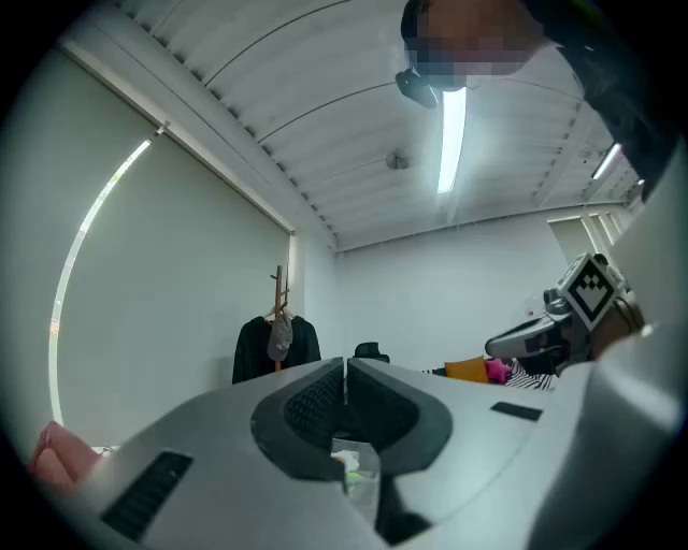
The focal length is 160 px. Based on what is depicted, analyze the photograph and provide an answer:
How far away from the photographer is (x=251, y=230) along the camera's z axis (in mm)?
1457

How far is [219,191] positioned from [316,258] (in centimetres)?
141.3

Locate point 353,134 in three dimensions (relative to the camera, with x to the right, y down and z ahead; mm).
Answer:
(99, -1356, 1270)

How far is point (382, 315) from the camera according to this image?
8.152 ft

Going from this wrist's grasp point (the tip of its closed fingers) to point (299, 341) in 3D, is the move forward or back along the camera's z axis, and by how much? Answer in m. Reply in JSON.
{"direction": "forward", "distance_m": 0.876}

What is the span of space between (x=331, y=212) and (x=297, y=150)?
1021 millimetres

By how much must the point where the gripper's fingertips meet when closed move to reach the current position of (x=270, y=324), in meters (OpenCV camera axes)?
(-0.438, 0.241, 0.787)

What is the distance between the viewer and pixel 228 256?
1166 mm

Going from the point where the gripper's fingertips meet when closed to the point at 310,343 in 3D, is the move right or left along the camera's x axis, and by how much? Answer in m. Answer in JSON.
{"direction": "left", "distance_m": 0.215}

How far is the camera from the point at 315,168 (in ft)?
5.246

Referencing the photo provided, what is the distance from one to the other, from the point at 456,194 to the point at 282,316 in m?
2.529

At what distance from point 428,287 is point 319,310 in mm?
1688

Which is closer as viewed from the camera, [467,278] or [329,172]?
[329,172]

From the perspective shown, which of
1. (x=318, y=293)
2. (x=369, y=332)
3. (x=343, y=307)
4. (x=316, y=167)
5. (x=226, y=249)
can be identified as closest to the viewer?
(x=226, y=249)

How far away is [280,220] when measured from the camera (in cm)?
184.8

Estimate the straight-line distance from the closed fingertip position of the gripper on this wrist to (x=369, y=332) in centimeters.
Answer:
254.3

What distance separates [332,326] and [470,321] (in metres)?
2.055

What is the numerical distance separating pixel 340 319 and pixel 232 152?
2.571 meters

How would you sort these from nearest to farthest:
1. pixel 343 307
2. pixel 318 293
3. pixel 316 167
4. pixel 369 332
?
pixel 316 167, pixel 318 293, pixel 369 332, pixel 343 307

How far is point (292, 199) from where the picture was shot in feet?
5.814

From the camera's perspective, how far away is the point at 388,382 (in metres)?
0.065

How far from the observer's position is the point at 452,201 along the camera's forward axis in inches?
77.98

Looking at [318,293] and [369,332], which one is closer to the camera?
[318,293]

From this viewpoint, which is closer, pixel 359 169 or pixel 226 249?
pixel 226 249

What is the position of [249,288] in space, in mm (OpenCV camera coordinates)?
(-824, 115, 1326)

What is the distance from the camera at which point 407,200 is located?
2119 millimetres

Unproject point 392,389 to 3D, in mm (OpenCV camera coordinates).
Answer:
(22, 49, 60)
